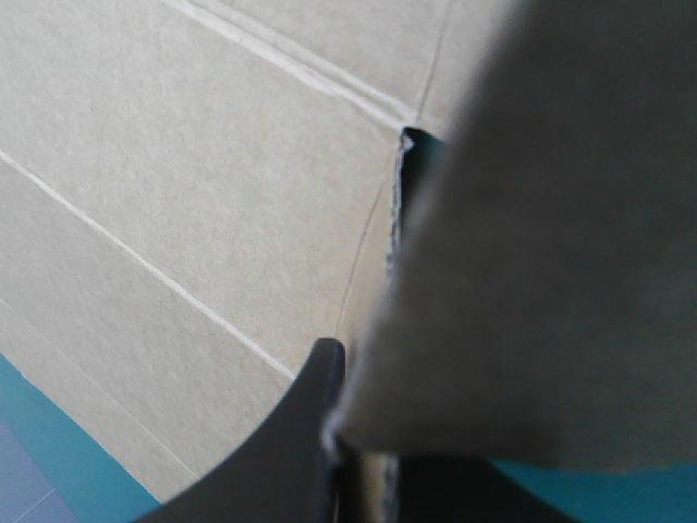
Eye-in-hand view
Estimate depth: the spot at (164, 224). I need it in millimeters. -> Its depth is about 185 mm.
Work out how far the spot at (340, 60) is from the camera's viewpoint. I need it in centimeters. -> It's roughly 11.4 cm from the lens.
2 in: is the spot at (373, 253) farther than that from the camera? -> Yes.
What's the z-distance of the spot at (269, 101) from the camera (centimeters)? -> The spot at (269, 101) sits about 13.1 cm away.
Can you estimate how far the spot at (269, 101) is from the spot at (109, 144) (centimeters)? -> They're about 7.7 cm apart.
